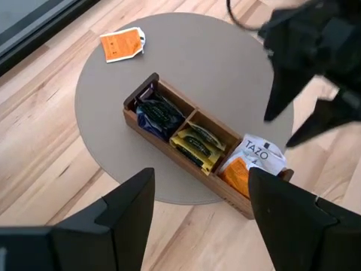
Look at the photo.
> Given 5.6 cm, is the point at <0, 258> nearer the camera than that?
Yes.
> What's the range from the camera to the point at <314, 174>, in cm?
About 39.0 cm.
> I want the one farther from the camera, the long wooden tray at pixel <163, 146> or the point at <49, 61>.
The point at <49, 61>.
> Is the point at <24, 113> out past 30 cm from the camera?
Yes.
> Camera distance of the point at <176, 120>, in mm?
About 354 mm.
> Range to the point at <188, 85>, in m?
About 0.434 m.
